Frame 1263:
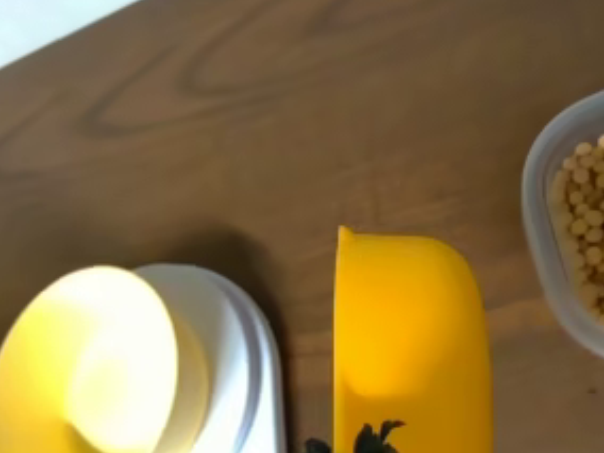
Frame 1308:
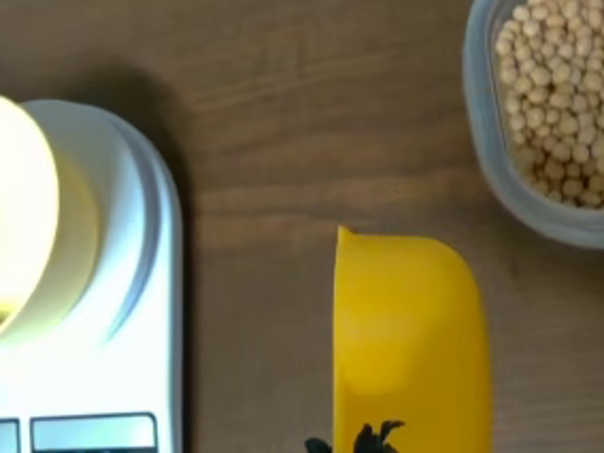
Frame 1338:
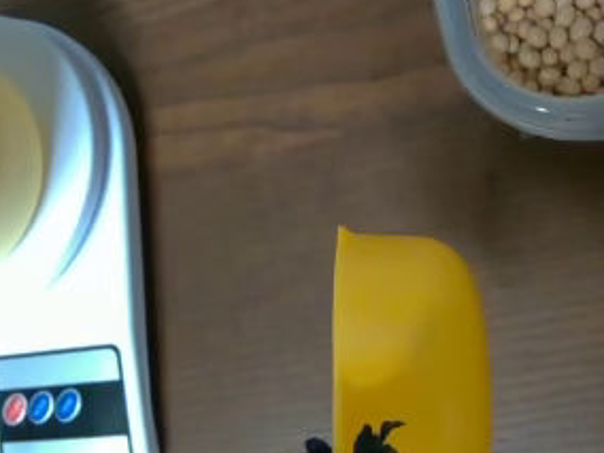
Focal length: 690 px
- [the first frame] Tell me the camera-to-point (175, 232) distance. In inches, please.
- 18.1in
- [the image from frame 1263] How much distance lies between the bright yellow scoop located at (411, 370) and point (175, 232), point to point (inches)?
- 14.5in
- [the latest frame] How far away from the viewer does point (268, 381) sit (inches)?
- 11.5in
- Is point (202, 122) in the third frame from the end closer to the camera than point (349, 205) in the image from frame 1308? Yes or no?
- No
